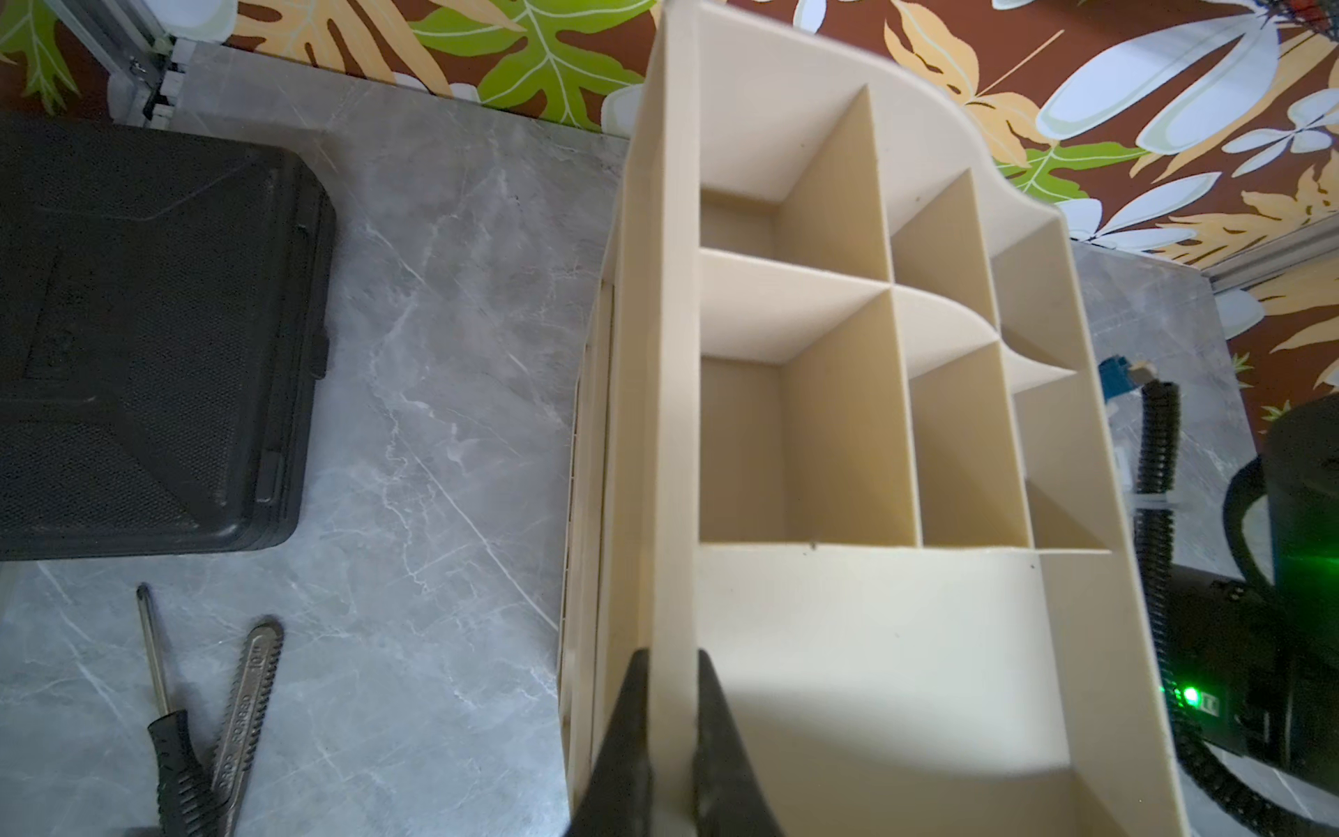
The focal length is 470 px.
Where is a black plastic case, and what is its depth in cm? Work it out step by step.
Pixel: (169, 236)
Endpoints: (167, 132), (167, 552)
Size in pixels = 552 − 132 = 420 px
Physical size ≈ 22.9 cm
Depth = focal length × physical size / size in pixels = 470 × 22.9 / 420 = 25.6 cm
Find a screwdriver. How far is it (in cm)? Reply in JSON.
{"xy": [188, 806], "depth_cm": 24.7}
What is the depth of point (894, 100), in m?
0.138
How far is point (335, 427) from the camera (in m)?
0.323
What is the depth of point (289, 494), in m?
0.282
